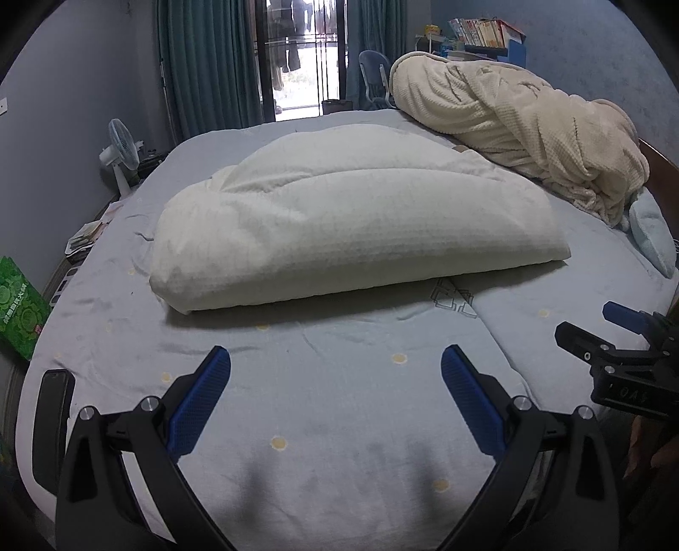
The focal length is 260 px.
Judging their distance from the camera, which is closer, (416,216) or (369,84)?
(416,216)

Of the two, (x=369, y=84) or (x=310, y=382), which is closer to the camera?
(x=310, y=382)

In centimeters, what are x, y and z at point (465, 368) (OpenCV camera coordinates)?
(5.1, 3.7, 9.1)

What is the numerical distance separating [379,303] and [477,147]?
778mm

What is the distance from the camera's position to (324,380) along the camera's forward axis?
0.197 metres

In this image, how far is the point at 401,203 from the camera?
0.742 feet

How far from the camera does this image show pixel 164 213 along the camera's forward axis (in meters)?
0.247

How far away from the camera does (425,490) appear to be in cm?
12.3

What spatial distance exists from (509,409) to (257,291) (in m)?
0.206

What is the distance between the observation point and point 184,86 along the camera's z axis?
151.5cm

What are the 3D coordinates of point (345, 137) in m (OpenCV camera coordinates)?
(0.010, -0.173, 0.292)

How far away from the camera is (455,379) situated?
9.9cm

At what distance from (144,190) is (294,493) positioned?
0.747 metres

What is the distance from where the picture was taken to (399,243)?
0.222 m

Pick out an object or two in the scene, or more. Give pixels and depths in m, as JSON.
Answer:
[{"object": "folded white quilt", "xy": [352, 225], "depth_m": 0.217}, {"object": "cream blanket", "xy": [522, 122], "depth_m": 0.512}]

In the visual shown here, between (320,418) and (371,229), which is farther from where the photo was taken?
(371,229)

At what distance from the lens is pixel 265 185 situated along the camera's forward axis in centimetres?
25.9

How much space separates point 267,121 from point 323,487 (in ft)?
8.859
